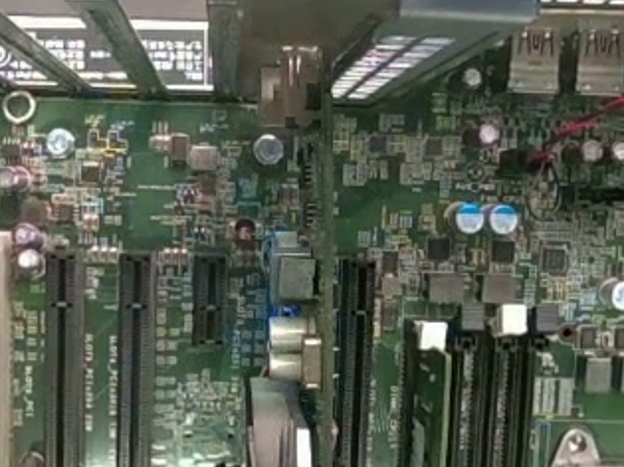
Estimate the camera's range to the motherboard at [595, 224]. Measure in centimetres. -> Looks like 23.1 centimetres.
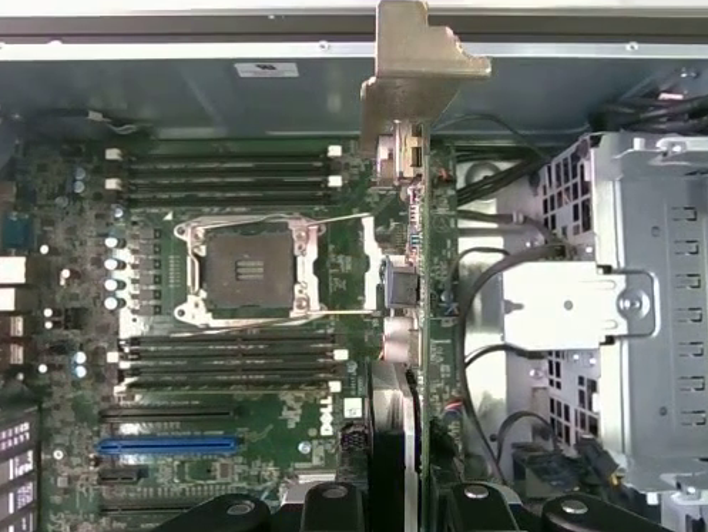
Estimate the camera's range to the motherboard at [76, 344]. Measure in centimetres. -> Looks like 38.2 centimetres.
